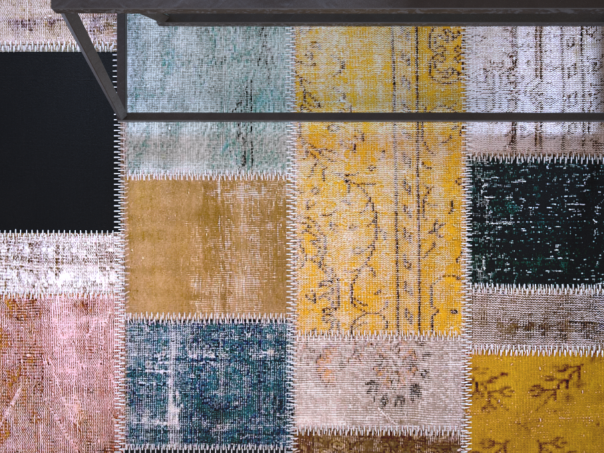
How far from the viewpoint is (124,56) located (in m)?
0.99

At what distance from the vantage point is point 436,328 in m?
1.02

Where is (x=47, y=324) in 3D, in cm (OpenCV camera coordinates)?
(-44, 17, 101)

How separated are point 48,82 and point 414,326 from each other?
76cm

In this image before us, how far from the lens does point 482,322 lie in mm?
1024

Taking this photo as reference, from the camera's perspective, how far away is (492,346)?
1022mm

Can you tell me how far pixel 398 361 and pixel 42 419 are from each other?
62cm

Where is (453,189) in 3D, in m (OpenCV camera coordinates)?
(0.26, -0.06, 1.03)

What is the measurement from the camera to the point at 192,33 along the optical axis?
1.02 meters

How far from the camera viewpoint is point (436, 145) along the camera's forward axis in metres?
1.03

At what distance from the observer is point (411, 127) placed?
103cm

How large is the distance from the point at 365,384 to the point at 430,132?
1.48 feet

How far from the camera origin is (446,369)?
1.02 meters

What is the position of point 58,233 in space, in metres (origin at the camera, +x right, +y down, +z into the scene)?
(-0.42, 0.01, 1.01)

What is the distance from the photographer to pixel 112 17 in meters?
1.02

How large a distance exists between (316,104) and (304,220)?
20 cm

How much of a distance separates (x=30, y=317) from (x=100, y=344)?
0.13 meters

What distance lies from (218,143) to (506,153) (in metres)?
0.50
